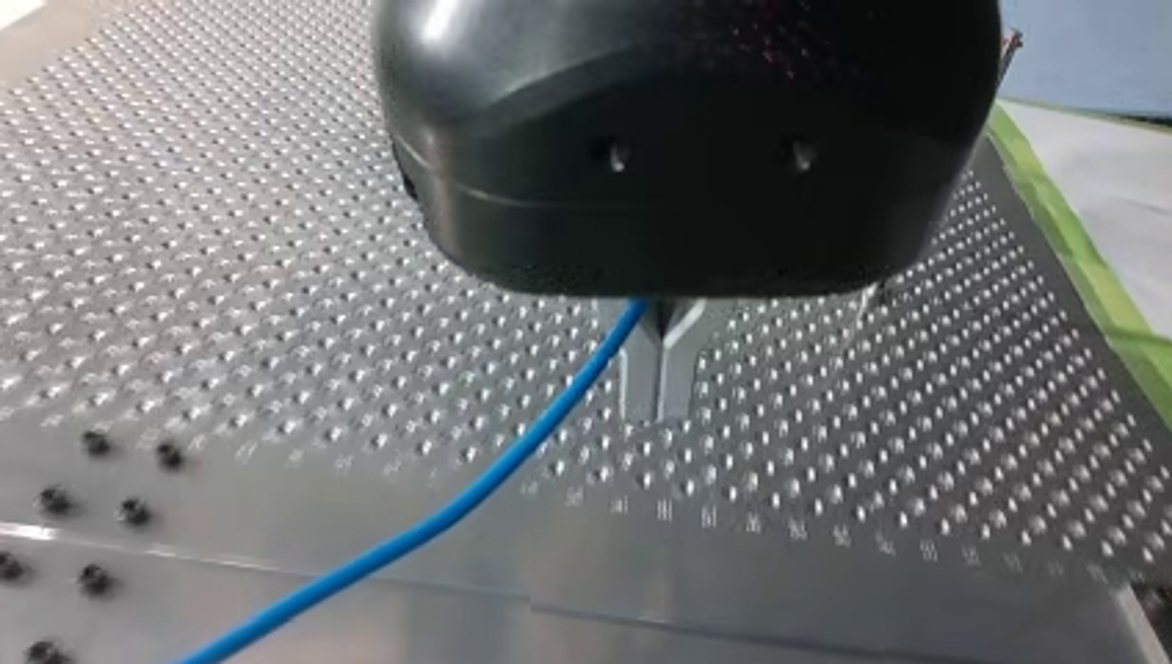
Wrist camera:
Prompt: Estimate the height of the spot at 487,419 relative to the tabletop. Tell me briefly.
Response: Its height is 0 mm.

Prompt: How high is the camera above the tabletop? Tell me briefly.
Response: The camera is at 275 mm.

